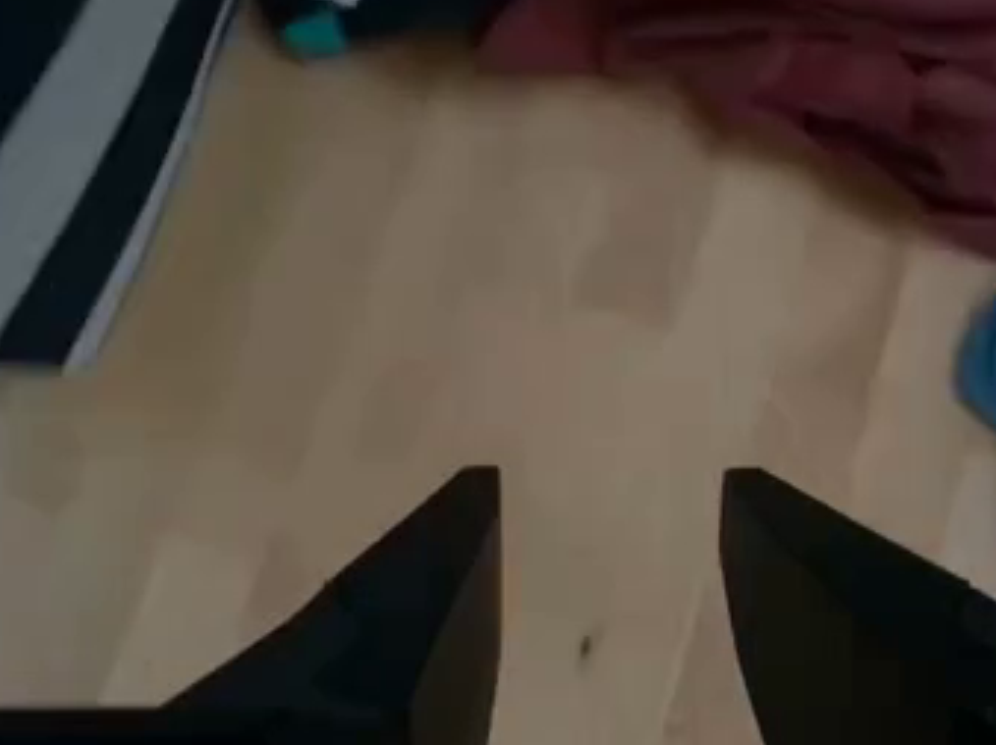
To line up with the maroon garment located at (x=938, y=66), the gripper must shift right.
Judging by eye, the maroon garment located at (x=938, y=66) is 14.6 inches from the camera.
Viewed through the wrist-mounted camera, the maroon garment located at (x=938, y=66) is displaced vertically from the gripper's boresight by 1.3 inches up.
